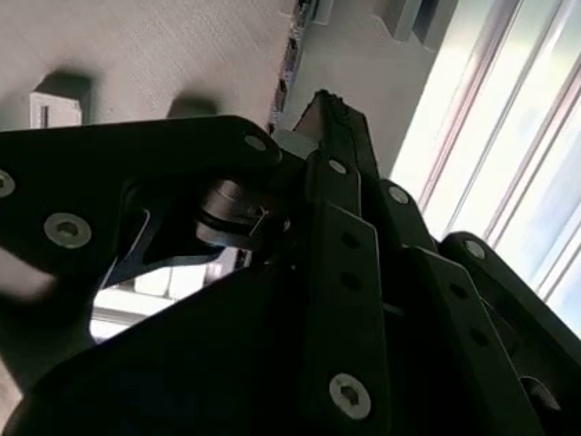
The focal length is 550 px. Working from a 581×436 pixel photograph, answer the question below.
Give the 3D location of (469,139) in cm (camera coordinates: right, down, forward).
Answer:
(7.2, -3.2, 21.8)

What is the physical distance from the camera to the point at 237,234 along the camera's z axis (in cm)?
11.3

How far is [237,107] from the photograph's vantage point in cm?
20.3

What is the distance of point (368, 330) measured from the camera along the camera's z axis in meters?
0.08

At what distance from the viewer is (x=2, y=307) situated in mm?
76

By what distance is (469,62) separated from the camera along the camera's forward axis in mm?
198

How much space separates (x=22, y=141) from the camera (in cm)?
8.7

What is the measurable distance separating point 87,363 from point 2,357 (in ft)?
0.04

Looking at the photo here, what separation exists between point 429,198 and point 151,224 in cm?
15.7

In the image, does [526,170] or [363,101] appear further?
[526,170]

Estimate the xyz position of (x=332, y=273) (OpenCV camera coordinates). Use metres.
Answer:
(0.007, 0.008, 0.086)

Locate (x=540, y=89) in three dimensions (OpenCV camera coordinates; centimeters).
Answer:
(9.6, -4.9, 20.4)

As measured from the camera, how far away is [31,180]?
0.269 ft

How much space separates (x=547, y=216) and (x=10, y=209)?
223mm

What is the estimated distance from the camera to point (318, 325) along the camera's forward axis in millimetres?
76

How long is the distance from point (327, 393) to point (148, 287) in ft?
0.70

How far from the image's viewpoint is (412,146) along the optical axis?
219 millimetres

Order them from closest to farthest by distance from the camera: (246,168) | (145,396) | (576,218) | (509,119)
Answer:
(145,396) < (246,168) < (509,119) < (576,218)

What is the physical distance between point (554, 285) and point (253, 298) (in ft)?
0.73

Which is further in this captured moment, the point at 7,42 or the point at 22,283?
the point at 7,42

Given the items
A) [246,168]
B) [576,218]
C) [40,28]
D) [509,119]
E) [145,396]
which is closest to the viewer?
[145,396]

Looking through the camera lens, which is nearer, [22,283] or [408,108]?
[22,283]
